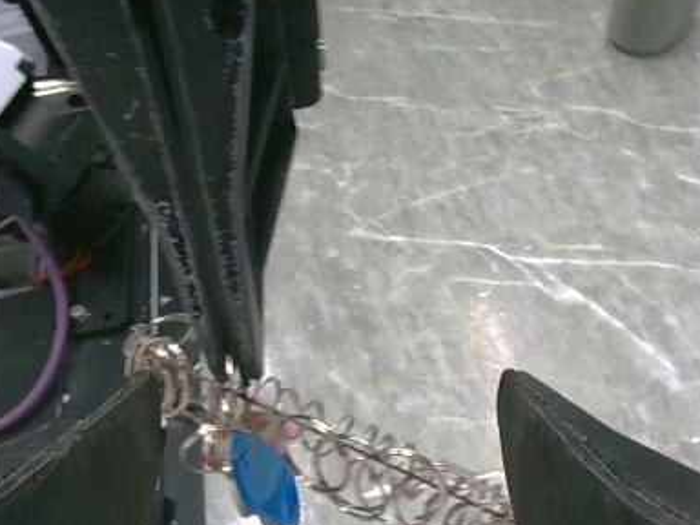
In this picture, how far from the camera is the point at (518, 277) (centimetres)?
Its depth is about 50.5 centimetres.
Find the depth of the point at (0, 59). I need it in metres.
Maybe 0.443 metres.
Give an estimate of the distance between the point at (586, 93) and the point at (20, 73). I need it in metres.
About 0.417 metres.
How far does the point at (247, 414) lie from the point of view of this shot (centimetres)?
The camera is 17.2 centimetres from the point at (247, 414).
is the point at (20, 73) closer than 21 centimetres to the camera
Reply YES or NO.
NO
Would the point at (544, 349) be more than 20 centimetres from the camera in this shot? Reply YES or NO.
YES
